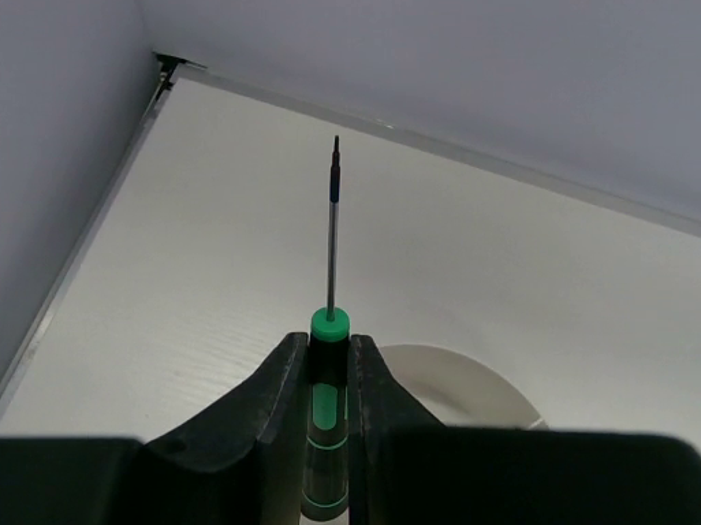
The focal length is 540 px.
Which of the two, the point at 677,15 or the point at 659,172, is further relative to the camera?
the point at 659,172

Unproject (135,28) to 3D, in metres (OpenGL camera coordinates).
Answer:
(-0.163, 0.177, -0.407)

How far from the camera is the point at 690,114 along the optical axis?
348 mm

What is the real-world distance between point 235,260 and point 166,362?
81mm

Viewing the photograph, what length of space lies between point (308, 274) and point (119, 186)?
148mm

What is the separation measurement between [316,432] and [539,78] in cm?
30.3

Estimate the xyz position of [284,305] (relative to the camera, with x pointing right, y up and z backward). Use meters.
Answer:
(-0.043, -0.029, -0.352)

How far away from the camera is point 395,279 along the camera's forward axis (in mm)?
369

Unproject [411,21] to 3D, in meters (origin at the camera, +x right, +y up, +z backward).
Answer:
(0.039, 0.154, -0.347)

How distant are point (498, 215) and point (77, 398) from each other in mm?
310

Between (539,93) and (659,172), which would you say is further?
(659,172)

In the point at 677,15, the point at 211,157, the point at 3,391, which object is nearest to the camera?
the point at 677,15

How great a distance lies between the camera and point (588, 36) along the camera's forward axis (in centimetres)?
32.1

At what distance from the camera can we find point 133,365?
0.33 m

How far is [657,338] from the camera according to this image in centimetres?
37.3

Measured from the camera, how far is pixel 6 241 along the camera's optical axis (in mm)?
331

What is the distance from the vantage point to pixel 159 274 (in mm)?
351

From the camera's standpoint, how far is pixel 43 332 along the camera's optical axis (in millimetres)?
326

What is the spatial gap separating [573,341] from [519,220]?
0.315ft

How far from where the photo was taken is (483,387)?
0.28 m

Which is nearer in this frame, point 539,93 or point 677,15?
point 677,15

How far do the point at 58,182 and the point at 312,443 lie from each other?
0.31 m

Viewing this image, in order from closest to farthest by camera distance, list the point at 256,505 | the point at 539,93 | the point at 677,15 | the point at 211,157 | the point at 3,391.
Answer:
the point at 256,505, the point at 677,15, the point at 3,391, the point at 539,93, the point at 211,157
